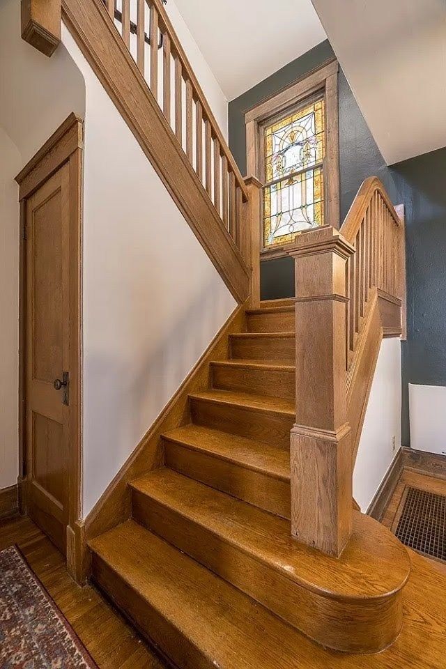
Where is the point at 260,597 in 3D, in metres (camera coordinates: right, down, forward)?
(0.13, 0.94, 1.12)

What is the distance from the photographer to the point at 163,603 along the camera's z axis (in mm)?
1131

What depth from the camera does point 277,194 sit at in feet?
12.3

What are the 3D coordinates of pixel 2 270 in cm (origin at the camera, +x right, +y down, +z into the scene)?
(-142, -42, 202)

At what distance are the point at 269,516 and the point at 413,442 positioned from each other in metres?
1.86

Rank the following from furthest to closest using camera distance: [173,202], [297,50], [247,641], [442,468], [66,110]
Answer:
1. [297,50]
2. [442,468]
3. [173,202]
4. [66,110]
5. [247,641]

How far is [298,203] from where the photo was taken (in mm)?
3570

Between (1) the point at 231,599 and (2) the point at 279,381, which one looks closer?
(1) the point at 231,599

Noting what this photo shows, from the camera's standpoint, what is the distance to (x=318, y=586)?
97 cm

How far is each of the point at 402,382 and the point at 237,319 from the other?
1.52m

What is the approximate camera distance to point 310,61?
3.40 metres

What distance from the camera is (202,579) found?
124 cm

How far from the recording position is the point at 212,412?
1892 mm

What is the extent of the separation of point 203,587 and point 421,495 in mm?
1762

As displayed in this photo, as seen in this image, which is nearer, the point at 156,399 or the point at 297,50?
the point at 156,399

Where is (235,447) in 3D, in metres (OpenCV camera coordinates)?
(0.07, 0.57, 1.59)

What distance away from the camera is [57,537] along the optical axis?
5.49 feet

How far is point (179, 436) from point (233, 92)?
4412 millimetres

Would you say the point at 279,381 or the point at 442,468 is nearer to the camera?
the point at 279,381

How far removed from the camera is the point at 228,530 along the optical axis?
4.07 ft

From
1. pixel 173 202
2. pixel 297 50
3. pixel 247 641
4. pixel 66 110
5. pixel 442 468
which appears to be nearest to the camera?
pixel 247 641

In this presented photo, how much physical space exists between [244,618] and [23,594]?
1001 millimetres

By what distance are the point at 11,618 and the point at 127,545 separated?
1.57 ft
